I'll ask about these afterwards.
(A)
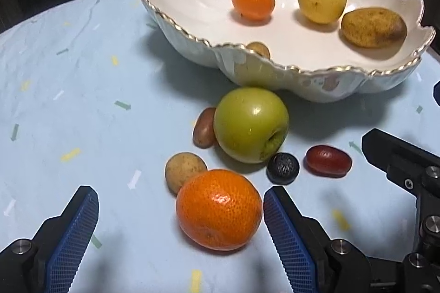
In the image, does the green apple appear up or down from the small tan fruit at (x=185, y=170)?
Up.
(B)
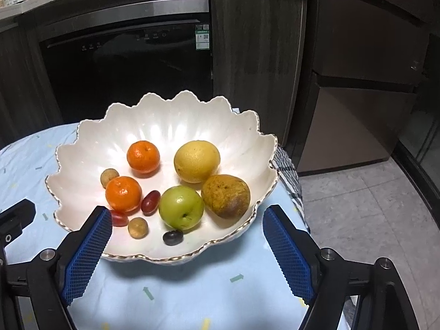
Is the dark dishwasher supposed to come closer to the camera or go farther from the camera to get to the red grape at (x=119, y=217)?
Closer.
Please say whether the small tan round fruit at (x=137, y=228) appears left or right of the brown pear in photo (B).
Left.
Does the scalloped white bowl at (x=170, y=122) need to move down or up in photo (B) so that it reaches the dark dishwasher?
Up.
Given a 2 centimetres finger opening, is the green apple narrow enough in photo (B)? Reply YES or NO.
NO.
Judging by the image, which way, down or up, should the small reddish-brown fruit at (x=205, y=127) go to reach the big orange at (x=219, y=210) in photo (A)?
Down.
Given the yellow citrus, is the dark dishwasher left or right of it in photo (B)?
Left.
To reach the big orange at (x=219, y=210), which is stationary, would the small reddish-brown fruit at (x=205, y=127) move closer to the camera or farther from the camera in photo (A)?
Closer.
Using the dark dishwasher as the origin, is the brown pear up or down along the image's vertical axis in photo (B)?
Down.
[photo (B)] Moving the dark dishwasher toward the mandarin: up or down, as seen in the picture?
Down.
